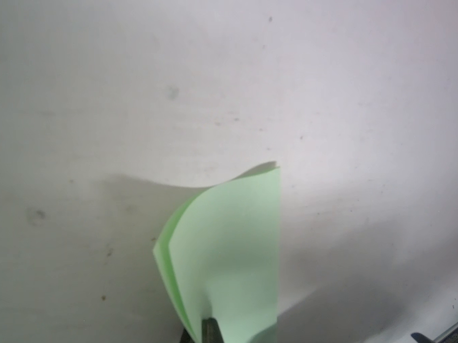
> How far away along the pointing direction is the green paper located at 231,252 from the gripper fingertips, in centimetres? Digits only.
0.9
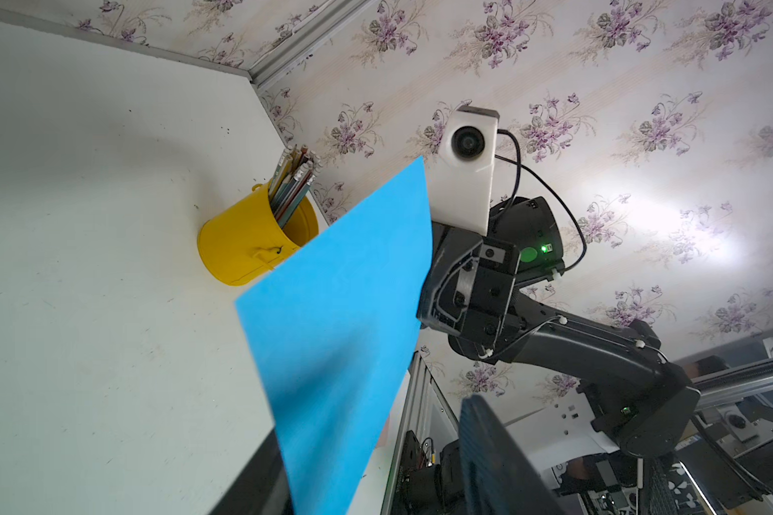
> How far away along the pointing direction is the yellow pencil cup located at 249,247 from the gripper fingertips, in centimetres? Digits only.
27.6
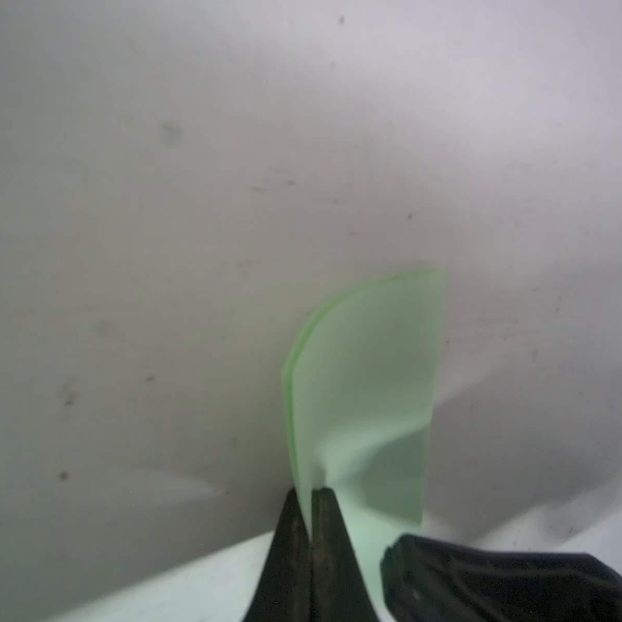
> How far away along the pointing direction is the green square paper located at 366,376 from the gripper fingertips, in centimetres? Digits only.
1.0
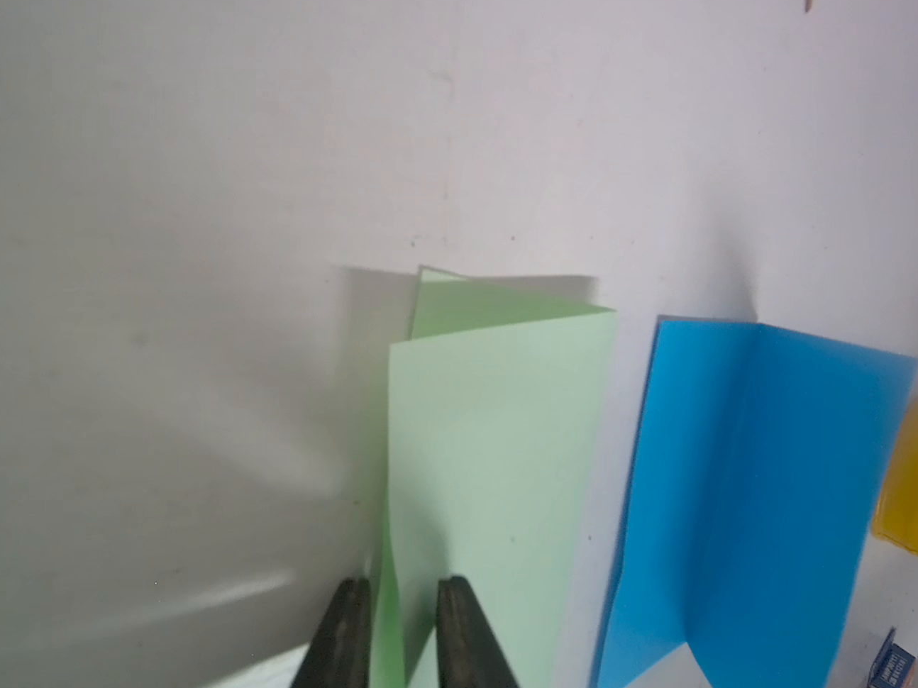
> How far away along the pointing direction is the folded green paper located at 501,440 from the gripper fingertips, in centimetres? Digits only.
2.1
